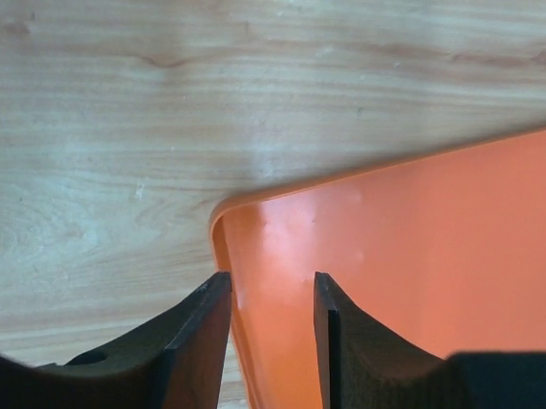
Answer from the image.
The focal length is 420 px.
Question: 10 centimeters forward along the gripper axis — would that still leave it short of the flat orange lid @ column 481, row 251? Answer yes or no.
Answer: no

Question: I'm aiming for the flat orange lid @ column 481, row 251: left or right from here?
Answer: right

